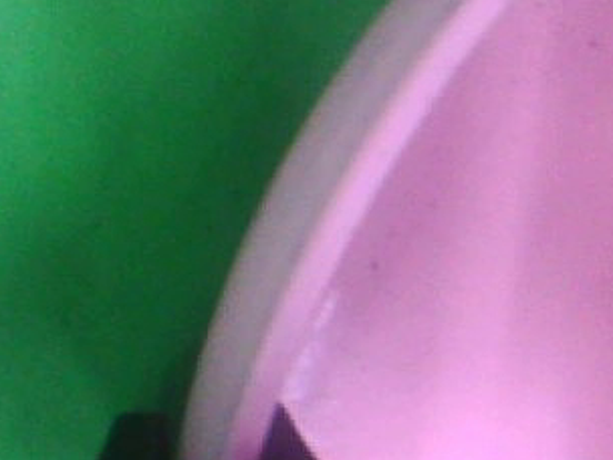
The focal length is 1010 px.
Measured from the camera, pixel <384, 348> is 4.8 in away.
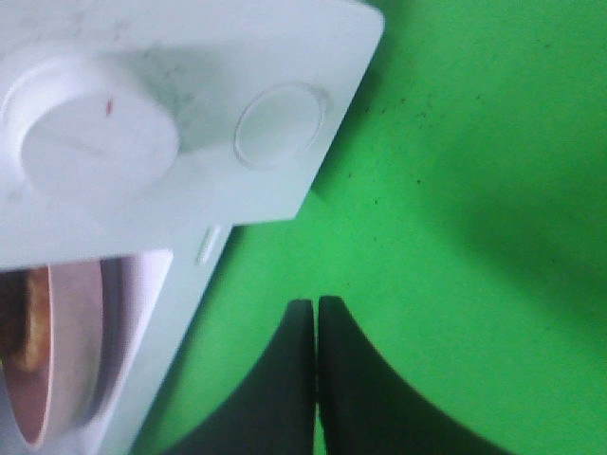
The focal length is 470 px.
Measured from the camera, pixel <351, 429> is 2.9 in away.
